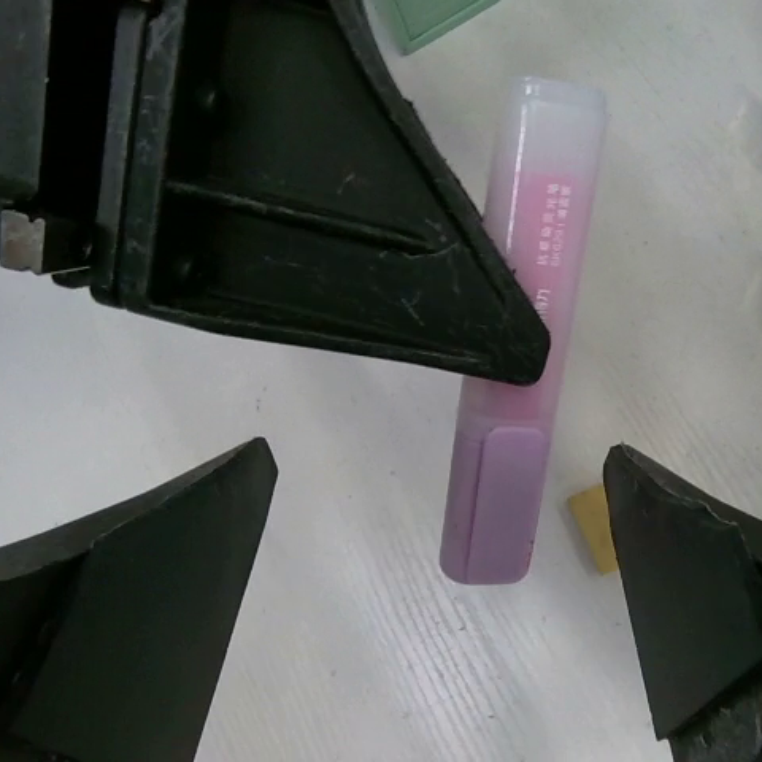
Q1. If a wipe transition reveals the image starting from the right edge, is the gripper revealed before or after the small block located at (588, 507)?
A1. after

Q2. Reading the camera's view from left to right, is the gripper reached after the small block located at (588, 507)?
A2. no

